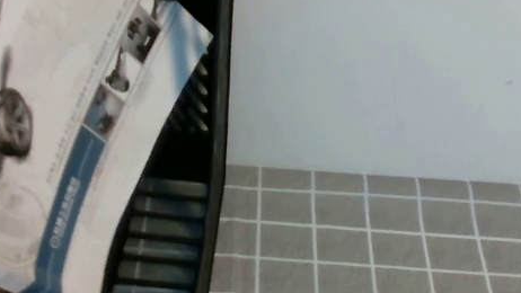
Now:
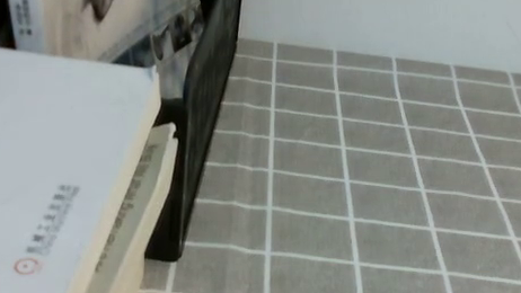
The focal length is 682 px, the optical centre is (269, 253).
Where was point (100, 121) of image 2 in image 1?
out of view
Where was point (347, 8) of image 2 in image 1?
[323, 141]
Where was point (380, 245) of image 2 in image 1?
out of view
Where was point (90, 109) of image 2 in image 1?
out of view
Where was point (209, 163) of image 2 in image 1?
out of view
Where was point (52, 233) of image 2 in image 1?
out of view
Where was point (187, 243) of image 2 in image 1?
out of view
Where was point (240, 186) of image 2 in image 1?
out of view
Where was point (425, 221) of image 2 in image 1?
out of view
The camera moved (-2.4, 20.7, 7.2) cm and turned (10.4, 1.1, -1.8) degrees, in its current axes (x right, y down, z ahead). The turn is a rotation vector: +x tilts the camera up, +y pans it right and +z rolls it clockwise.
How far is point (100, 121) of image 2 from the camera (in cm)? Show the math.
Match in image 1: out of view, so can't triangulate
Depth: about 24.2 cm
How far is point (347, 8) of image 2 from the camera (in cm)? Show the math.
Match in image 1: (323, 141)
Lens distortion: small
With the camera's turn undone = (323, 141) rotated by (-10.4, -1.1, 1.8) degrees = (311, 267)
Parallax in y = 267 - 8 = 259 px
Pixels from centre = 267 - 253 = 14 px
Depth = (focal length * move down - pixels from centre * move ahead) / parallax = (682 * 20.7 - 14 * 7.2) / 259 = (14117.4 - 100.8) / 259 = 14016.6 / 259 = 54.1 cm
